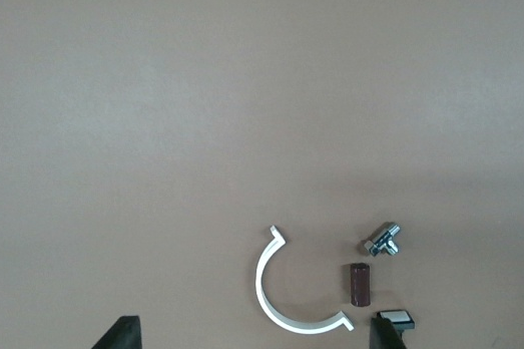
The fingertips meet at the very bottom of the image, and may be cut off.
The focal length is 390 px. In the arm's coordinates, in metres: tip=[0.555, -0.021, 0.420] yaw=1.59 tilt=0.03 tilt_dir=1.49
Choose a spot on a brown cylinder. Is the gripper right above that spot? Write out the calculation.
Brown cylinder: at (360, 271)
Where the gripper would land: (264, 208)
Error right in the picture ≈ 0.142 m
Error up in the picture ≈ -0.096 m
Picture right, in the arm's axes = (cos(yaw), sin(yaw)) = (cos(1.59), sin(1.59)) = (-0.019, 1.000)
Picture up, in the arm's axes = (-sin(yaw), cos(yaw)) = (-1.000, -0.019)
Move = error right · picture right + error up · picture up = 0.142 · (-0.019, 1.000) + (-0.096) · (-1.000, -0.019) = (0.093, 0.144) m
Target = tip + move = (0.555, -0.021) + (0.093, 0.144) = (0.648, 0.123) m
Length of the move = √(0.093² + 0.144²) = 0.171 m
Lined up (within 0.02 m)? 0.171 ≥ 0.02, so no
